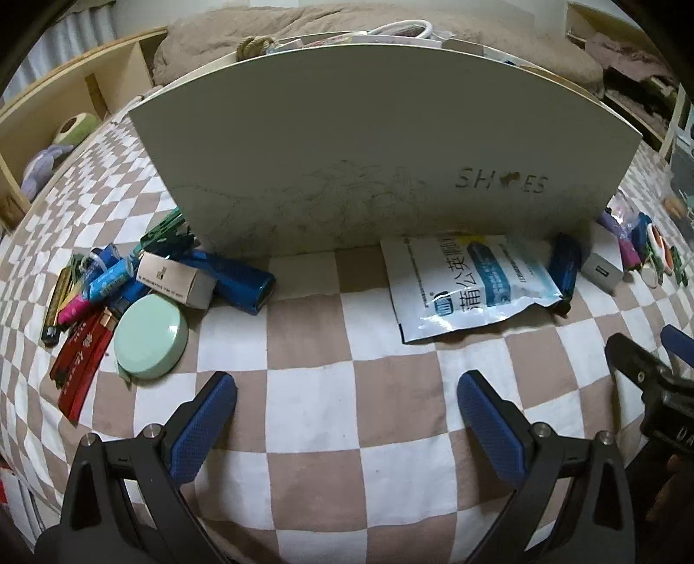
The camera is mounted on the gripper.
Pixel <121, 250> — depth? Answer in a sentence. The z-distance from the camera to pixel <121, 250> is 16.3 centimeters.
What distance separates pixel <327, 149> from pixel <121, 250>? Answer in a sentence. The vector from pixel <327, 149> to pixel <121, 250> has a length of 19.1 centimeters.
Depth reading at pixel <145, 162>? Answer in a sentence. Relative to the camera, pixel <145, 162> sits at a depth of 25.6 centimeters.
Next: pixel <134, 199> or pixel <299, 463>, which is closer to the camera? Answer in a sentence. Weighing pixel <134, 199> against pixel <299, 463> for camera distance, the nearer is pixel <299, 463>.
